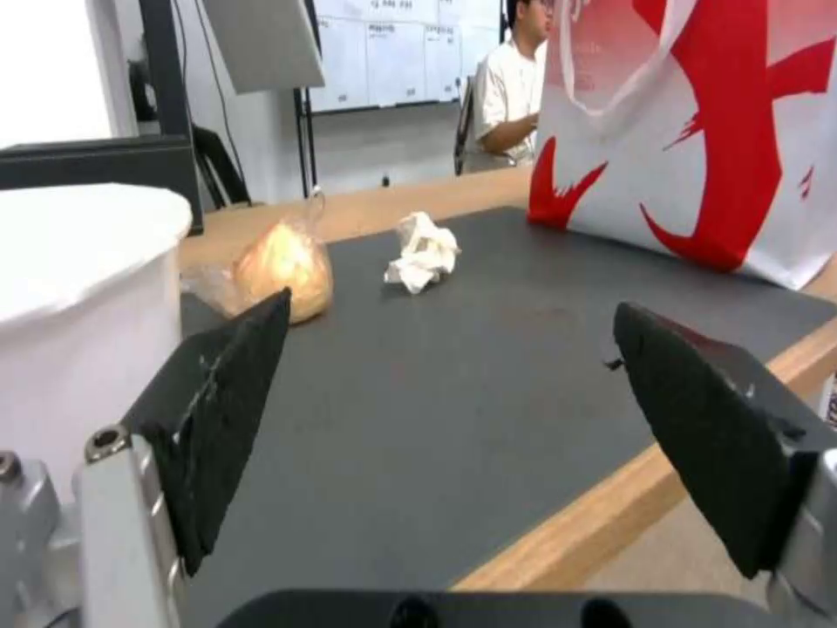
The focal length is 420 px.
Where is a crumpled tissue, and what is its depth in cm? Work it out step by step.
Location: (424, 252)
Opposite edges: (408, 291), (435, 223)
Size in the image = √((435 - 408)² + (291 - 223)²) = 73 px
Real size ≈ 6.7 cm
Distance = focal length × real size / size in the image = 420 × 6.7 / 73 = 38.5 cm
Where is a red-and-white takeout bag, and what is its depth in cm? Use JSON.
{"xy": [698, 132], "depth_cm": 36.2}
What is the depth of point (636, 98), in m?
0.384
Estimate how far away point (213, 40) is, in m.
2.379
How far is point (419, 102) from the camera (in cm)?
308.2
